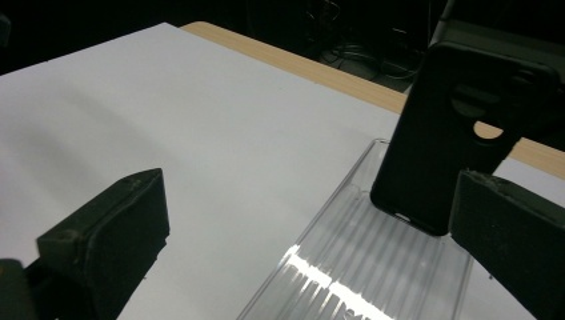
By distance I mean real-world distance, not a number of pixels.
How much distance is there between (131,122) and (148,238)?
36.9cm

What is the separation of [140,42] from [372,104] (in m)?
0.46

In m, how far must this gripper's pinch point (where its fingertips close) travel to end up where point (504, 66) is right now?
0.16

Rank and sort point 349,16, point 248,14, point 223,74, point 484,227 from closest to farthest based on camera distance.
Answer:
point 484,227, point 223,74, point 248,14, point 349,16

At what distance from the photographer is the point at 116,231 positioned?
6.2 cm

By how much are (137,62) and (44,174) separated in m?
0.27

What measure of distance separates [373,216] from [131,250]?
0.26m

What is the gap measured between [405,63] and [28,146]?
1984mm

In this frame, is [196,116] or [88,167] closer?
[88,167]

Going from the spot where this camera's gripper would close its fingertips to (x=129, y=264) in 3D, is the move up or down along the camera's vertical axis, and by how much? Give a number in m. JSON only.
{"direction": "down", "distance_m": 0.018}

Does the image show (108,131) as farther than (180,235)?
Yes

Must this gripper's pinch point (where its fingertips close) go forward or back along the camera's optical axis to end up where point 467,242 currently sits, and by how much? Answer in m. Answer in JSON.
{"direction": "back", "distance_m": 0.029}

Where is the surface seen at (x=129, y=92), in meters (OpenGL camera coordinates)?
(-0.234, 0.103, -0.444)

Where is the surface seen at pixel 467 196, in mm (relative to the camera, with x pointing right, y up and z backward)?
(54, -11, -83)

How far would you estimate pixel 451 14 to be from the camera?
1410mm

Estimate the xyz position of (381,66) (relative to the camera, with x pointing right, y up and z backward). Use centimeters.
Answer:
(63.7, 59.6, -184.4)

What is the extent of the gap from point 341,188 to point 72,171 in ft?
0.99

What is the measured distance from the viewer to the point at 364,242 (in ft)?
0.89

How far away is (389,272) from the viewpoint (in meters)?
0.25

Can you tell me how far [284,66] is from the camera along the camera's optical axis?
21.90 inches

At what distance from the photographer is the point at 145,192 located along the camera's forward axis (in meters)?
0.07

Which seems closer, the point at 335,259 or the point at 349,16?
the point at 335,259

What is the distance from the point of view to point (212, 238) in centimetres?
27.3

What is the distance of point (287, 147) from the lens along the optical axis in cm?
36.3

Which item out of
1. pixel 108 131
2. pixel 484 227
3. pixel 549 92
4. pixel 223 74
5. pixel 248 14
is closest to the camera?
pixel 484 227

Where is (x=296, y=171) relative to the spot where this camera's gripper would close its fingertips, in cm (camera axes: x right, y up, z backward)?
(0.8, -0.7, -22.3)

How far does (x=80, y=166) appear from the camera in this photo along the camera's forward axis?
0.33 m
